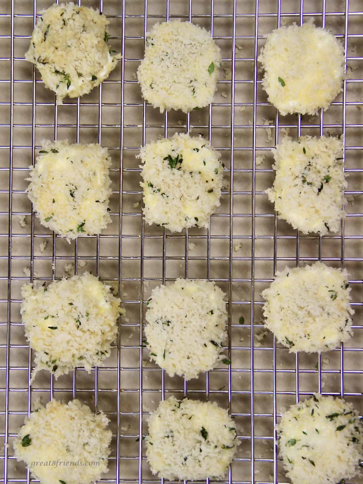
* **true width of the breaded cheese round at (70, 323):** 5.6 centimetres
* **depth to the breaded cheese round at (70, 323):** 30.2 centimetres
